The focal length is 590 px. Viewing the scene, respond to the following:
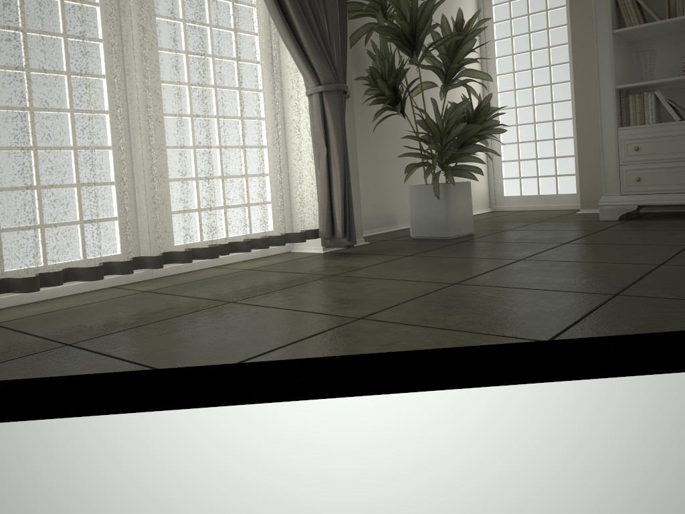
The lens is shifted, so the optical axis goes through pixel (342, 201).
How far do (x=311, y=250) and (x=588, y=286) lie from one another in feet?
6.14

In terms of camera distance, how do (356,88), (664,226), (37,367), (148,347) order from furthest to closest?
(356,88), (664,226), (148,347), (37,367)

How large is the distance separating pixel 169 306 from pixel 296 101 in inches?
57.6

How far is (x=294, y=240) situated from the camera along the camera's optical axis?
327cm

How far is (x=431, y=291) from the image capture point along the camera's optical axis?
215cm

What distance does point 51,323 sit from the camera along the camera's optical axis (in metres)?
2.06

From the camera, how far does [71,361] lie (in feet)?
5.16

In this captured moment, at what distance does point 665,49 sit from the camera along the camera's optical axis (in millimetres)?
4376

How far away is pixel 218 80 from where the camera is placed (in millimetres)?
2894

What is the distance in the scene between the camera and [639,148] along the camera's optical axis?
4.09 m

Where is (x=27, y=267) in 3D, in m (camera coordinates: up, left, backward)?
(-0.24, 1.15, -2.16)

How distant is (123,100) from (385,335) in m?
1.66

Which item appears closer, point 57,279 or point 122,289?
point 57,279

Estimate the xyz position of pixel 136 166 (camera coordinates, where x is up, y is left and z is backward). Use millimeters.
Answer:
(151, 907, -2604)

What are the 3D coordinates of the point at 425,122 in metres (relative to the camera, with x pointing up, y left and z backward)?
(0.47, -0.50, -3.57)

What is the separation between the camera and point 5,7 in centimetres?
215

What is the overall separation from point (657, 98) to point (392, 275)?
2772 millimetres

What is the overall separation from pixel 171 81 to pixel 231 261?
1103 mm

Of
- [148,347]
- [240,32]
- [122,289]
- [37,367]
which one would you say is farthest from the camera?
[240,32]

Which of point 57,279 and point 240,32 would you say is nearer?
point 57,279

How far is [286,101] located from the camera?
129 inches

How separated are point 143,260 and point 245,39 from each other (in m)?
1.26
